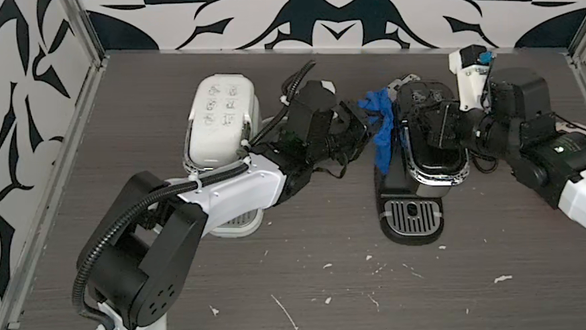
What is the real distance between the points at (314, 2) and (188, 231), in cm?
76.1
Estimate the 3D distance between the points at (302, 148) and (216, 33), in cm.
61.3
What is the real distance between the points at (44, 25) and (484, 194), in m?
0.953
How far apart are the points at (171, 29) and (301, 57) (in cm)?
31.6
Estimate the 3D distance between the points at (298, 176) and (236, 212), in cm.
13.6
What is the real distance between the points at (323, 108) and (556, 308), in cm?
53.8
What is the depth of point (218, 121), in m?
0.800
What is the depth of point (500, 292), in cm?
86.9
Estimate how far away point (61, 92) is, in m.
1.122
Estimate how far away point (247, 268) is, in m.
0.902
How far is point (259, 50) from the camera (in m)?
1.253
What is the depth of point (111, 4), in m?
1.146
